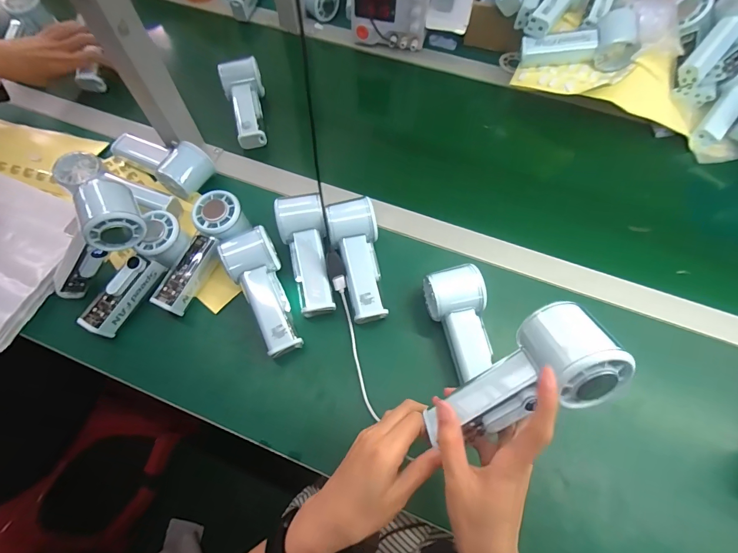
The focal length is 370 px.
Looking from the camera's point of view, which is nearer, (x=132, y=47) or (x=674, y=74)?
(x=132, y=47)

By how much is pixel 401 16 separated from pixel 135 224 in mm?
528

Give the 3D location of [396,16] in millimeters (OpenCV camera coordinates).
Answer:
(45, -433, 616)

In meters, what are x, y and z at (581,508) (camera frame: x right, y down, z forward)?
(0.207, 0.226, 0.361)

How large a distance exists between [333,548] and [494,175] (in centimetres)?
66.6

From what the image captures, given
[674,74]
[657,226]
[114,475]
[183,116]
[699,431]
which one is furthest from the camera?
[114,475]

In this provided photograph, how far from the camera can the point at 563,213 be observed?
2.395 ft

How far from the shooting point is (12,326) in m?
0.43

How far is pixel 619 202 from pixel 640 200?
0.03 m

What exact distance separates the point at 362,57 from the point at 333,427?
67.6cm

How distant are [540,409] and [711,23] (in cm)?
71.2

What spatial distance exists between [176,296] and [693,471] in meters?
0.58

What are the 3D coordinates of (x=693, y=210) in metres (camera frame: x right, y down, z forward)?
(0.576, -0.117, 0.658)

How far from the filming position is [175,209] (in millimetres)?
491

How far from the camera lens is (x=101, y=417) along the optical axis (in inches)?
28.50

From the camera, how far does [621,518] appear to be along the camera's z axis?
0.36 m

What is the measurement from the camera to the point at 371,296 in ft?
1.39

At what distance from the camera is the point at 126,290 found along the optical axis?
0.42m

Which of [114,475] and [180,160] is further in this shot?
[114,475]

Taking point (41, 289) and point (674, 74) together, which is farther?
point (674, 74)

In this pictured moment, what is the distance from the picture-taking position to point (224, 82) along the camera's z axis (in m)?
0.58

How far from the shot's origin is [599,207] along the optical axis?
0.70m

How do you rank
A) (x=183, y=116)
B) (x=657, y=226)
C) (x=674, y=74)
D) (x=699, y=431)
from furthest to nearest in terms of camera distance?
(x=657, y=226), (x=674, y=74), (x=183, y=116), (x=699, y=431)
